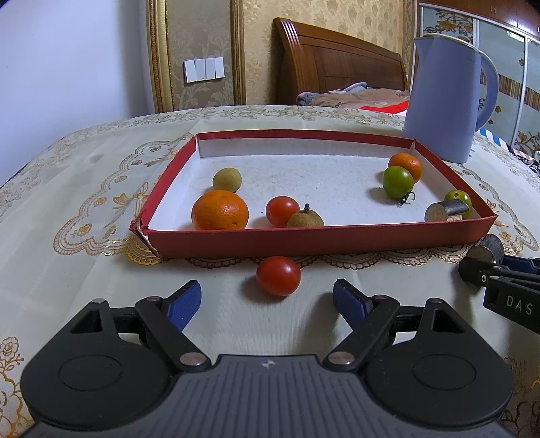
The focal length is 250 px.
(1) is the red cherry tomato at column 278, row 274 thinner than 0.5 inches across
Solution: no
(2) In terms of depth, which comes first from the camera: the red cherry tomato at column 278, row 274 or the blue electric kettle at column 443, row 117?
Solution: the red cherry tomato
